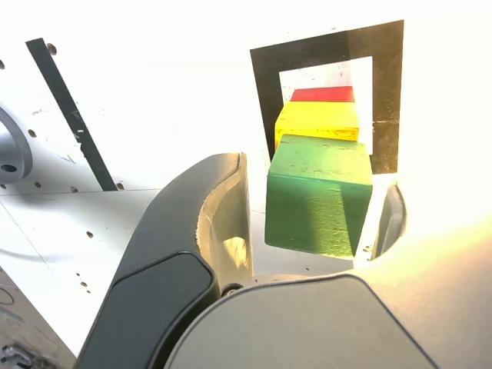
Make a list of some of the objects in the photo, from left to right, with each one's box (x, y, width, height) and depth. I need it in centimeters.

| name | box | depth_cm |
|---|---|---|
| yellow block | [275, 101, 84, 47] | 14.7 |
| red block | [291, 86, 63, 16] | 19.1 |

